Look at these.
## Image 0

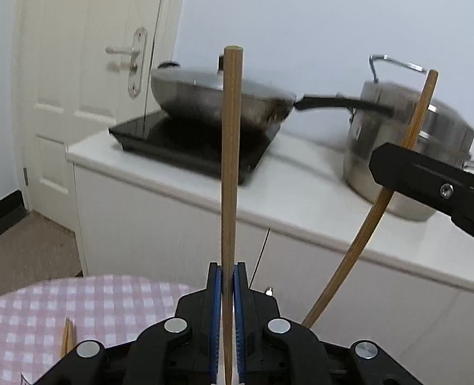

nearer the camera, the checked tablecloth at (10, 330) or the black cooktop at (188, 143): the checked tablecloth
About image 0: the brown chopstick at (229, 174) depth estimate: 9.0 centimetres
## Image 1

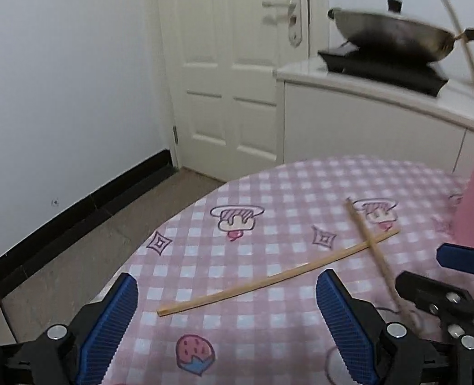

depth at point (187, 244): 25.3 centimetres
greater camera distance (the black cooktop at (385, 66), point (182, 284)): the black cooktop at (385, 66)
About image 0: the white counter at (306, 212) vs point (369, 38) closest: the white counter at (306, 212)
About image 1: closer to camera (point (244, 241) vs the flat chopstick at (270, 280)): the flat chopstick at (270, 280)
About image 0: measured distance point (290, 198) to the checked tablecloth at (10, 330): 44.7 centimetres
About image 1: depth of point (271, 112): 118.5 centimetres
